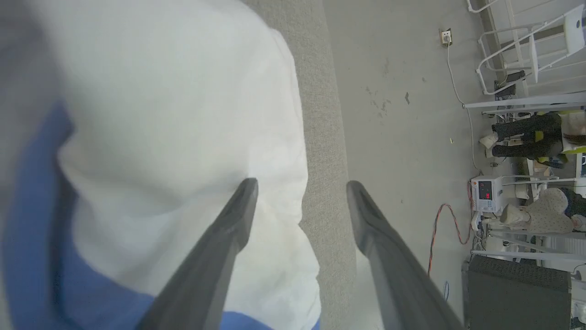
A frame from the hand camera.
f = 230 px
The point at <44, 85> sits 9 centimetres from the camera.
